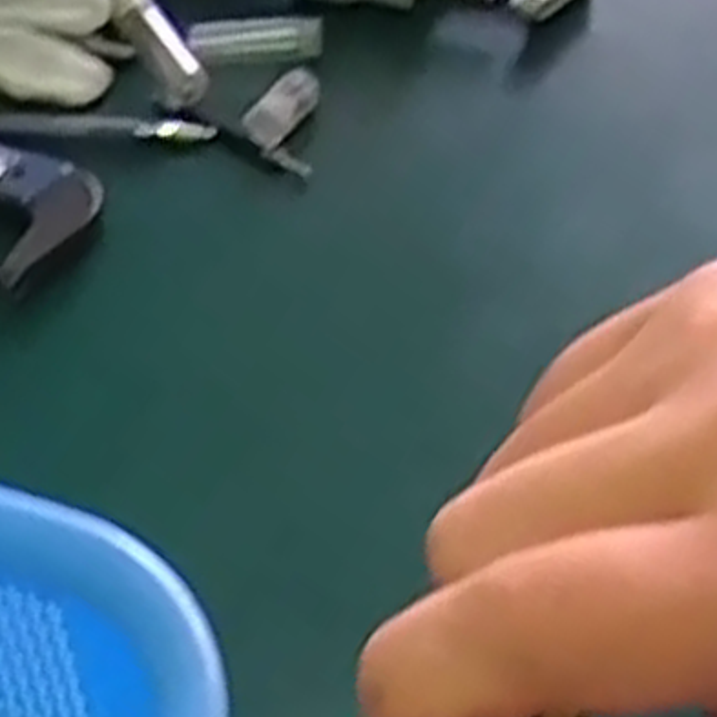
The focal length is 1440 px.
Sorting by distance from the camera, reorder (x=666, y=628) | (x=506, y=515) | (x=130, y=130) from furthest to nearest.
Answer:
1. (x=130, y=130)
2. (x=506, y=515)
3. (x=666, y=628)

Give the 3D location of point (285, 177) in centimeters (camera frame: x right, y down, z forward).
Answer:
(-2.2, -5.4, 44.4)

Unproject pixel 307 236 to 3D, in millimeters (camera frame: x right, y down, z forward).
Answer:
(-16, -36, 444)

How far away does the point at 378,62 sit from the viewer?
1.549 feet

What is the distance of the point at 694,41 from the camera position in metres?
0.479

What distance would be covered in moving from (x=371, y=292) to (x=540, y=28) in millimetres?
103

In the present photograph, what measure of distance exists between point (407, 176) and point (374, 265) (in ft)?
0.105

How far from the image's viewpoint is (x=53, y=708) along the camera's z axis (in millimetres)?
321

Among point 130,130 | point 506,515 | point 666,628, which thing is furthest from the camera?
point 130,130

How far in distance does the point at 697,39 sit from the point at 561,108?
0.049m

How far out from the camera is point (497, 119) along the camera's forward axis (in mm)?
472

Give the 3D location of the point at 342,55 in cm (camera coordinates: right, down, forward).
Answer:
(-0.6, -9.5, 47.2)

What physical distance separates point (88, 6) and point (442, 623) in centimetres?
33.4

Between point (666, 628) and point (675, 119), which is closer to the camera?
point (666, 628)

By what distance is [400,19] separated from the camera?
1.563 ft

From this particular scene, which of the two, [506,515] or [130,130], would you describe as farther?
[130,130]

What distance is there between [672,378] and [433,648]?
0.052 m

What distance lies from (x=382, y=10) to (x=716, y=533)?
32.7 cm

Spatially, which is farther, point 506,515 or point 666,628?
point 506,515

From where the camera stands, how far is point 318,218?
44.7 cm

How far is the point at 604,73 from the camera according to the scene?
47.7cm

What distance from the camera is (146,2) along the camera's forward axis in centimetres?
47.2

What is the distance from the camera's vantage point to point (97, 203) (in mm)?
427
